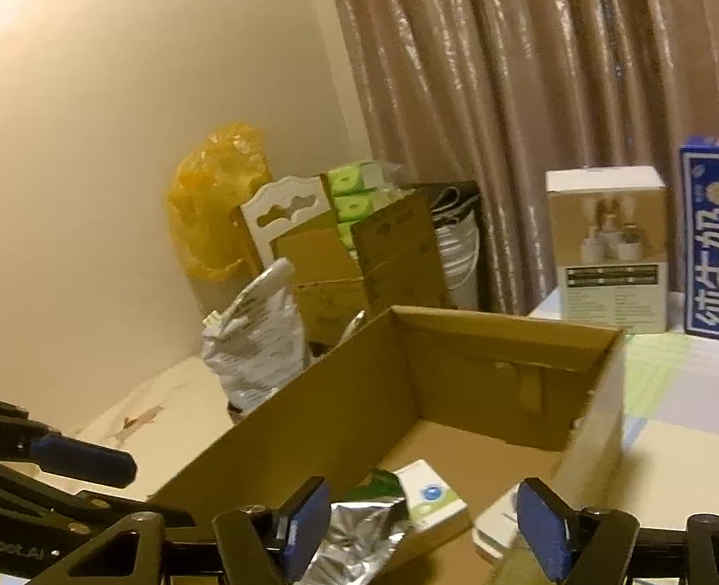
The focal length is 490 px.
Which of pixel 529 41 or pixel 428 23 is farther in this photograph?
pixel 428 23

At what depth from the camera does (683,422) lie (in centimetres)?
37.0

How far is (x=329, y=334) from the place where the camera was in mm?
1250

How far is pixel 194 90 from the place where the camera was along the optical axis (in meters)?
1.538

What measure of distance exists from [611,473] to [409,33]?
1.701m

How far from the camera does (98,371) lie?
1.412 meters

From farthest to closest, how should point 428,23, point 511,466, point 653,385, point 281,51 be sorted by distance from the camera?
point 281,51 > point 428,23 > point 653,385 > point 511,466

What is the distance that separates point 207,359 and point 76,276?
62.1 centimetres

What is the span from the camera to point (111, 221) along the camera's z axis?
4.594 ft

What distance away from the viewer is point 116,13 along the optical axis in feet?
4.251

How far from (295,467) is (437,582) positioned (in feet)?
0.462

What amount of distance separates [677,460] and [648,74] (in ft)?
3.974

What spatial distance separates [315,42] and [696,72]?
1424 millimetres

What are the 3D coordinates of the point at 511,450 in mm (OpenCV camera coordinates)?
(135, 139, 409)

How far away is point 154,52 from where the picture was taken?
141.5 centimetres

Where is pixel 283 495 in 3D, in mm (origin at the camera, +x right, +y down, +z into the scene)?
(-62, 155, 358)

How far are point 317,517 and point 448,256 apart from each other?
1.443m

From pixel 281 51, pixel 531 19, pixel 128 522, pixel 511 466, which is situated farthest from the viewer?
pixel 281 51

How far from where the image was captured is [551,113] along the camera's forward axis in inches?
55.21

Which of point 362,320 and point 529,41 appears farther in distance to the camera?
point 529,41

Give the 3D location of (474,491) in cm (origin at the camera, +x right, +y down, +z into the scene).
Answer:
(9.4, 16.4, 37.8)

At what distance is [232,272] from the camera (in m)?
1.500
